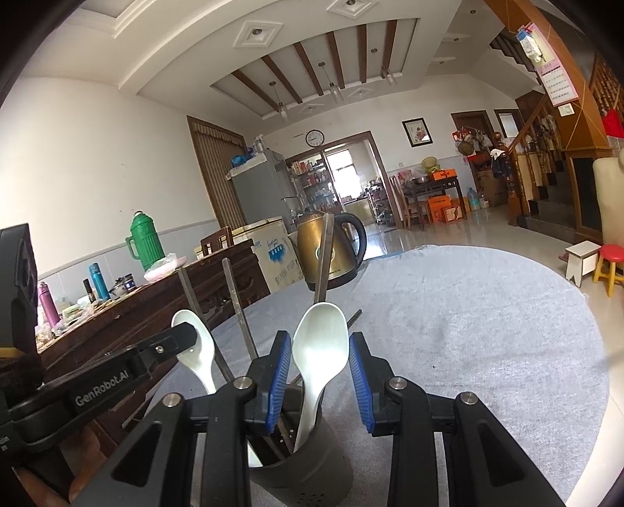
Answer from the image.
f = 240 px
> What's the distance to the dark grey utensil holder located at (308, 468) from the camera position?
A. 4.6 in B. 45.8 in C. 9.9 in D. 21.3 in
A
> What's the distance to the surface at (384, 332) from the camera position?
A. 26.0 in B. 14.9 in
B
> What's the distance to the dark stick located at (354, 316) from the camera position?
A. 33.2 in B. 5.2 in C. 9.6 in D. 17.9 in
D
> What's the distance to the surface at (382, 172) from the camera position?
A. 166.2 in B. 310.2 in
A
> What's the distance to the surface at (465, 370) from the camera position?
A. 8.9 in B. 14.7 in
A
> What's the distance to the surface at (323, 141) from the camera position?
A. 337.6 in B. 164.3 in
B
